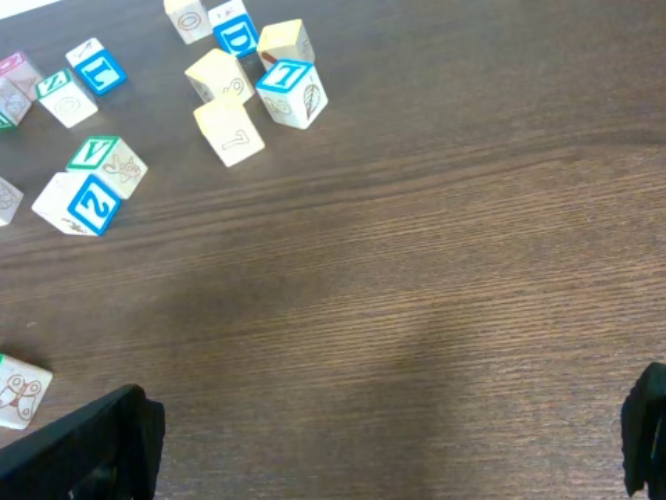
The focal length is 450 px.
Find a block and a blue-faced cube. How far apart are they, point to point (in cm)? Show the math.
Block: at (287, 88), depth ≈ 28.3 cm
Blue-faced cube: at (78, 203), depth ≈ 28.0 cm
Difference in the image plane ≈ 15.0 cm
Depth difference = 28.3 − 28.0 = 0.3 cm
Distance = √(difference in the image plane² + depth difference²) = √(15.0² + 0.3²) = 15.0 cm
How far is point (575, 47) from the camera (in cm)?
28.4
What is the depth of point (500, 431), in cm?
17.7
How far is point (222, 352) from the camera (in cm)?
22.7
